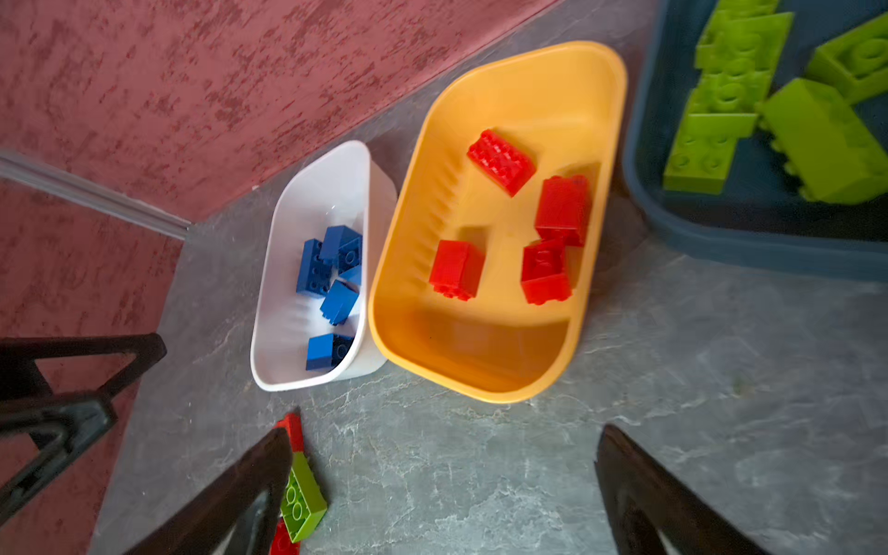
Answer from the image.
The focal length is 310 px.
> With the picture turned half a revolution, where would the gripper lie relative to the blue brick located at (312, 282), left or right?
left
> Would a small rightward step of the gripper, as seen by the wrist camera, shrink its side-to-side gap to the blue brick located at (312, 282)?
no
